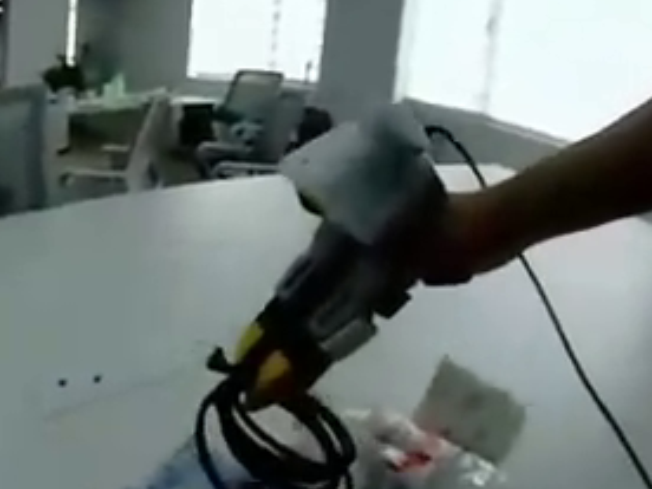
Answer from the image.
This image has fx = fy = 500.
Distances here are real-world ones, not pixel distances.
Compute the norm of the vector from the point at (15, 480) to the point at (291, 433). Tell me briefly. Just about 22.4 centimetres.
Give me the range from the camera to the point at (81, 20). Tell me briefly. It's about 527.5 centimetres away.
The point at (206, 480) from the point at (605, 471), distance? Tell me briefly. Approximately 31.9 centimetres.
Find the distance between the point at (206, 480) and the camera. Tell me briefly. 30.5 centimetres, roughly.
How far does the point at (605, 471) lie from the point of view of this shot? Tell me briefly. I'd estimate 33.8 centimetres.
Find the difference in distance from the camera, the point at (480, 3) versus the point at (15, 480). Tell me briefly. Around 203.9 centimetres deeper.
